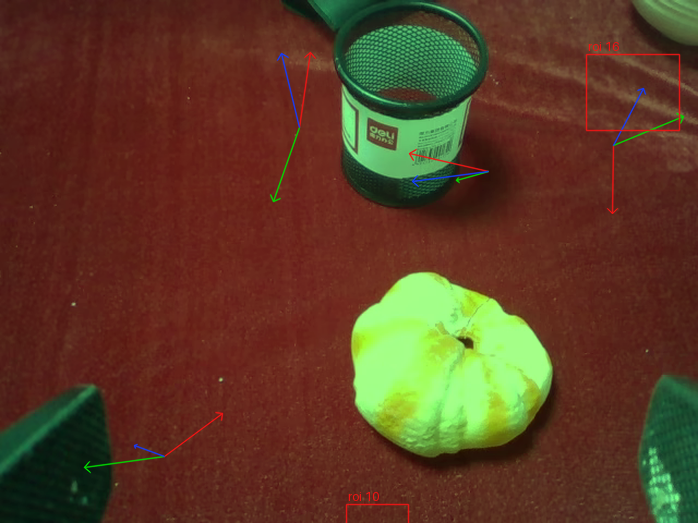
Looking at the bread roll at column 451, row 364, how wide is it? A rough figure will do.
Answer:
Around 106 millimeters across.
